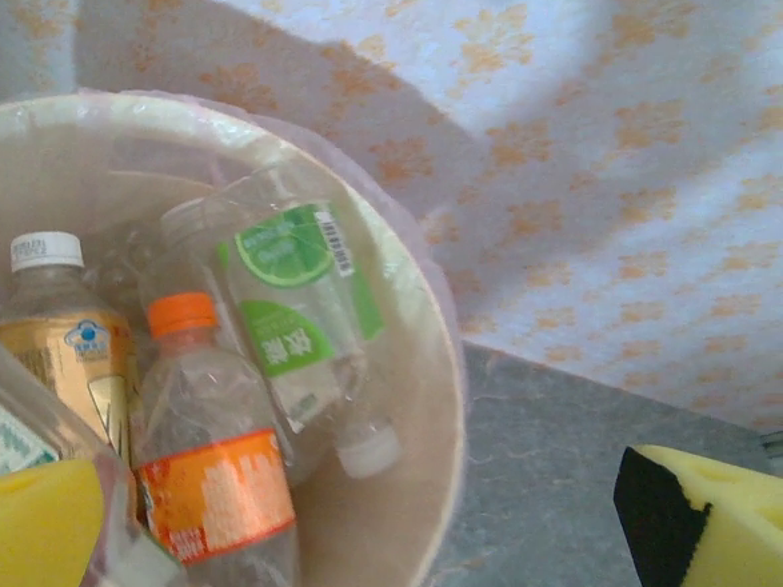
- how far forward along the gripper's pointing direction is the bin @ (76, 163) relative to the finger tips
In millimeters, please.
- approx. 193mm
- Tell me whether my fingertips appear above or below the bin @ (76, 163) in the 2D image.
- below
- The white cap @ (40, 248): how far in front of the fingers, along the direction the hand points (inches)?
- approx. 5.8in
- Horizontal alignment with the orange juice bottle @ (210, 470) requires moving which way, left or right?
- left
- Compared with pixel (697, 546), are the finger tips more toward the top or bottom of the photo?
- top
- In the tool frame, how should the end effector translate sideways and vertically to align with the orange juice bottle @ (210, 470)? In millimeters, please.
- left by 59mm / down by 90mm
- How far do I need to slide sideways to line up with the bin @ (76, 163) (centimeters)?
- left by 14.3cm
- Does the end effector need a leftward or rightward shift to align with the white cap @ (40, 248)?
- left
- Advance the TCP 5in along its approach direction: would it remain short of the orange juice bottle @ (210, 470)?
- nope
